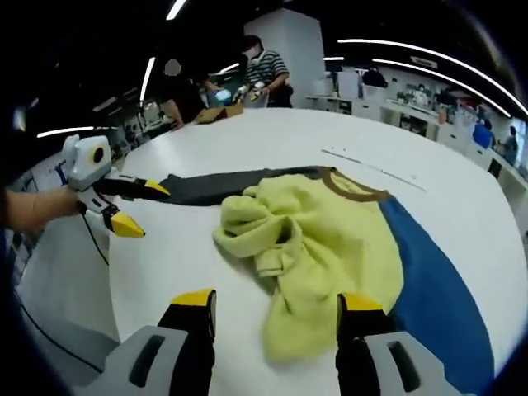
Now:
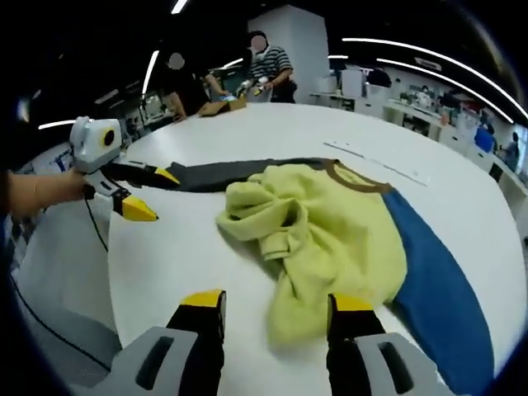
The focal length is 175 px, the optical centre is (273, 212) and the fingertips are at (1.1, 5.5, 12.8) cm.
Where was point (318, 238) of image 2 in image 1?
[312, 251]
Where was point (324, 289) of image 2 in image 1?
[318, 305]
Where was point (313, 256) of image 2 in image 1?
[307, 273]
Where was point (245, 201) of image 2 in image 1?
[240, 217]
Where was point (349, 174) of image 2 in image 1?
[346, 183]
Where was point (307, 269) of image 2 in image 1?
[301, 286]
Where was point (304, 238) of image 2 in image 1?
[297, 254]
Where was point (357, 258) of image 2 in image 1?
[352, 272]
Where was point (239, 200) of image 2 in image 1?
[234, 215]
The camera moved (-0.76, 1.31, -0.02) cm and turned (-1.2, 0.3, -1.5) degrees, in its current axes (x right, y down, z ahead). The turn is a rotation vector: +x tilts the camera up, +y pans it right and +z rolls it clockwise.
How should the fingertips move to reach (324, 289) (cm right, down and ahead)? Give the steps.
Match in image 1: (318, 305)
Lens distortion: too large to triangulate
Depth by eye ≈ 13.5 cm
Right of the camera ≈ 4.4 cm
Down from the camera ≈ 6.5 cm
From the fingertips = (right, down, depth) − fingertips = (4.4, 6.5, 13.5) − (1.1, 5.5, 12.8) = (3.3, 1.0, 0.7) cm
Between the fingers? maybe
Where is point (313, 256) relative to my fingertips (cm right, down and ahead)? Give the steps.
Match in image 1: (307, 273)
Lens distortion: small
With the camera's turn undone = (307, 273) rotated by (1.2, -0.3, 1.5) degrees = (304, 270)
Parallax in y = 270 − 256 = 14 px
Pixels from centre = 270 − 212 = 58 px
Depth = (focal length × move down − pixels from centre × move ahead) ÷ parallax = (175 × 1.31 − 58 × (-0.02)) ÷ 14 = (229.25 − (-1.16)) ÷ 14 = 230.41 ÷ 14 = 16.5 cm
Right of the camera ≈ 3.9 cm
Down from the camera ≈ 4.3 cm
From the fingertips = (right, down, depth) − fingertips = (3.9, 4.3, 16.5) − (1.1, 5.5, 12.8) = (2.8, -1.2, 3.7) cm
Between the fingers? no
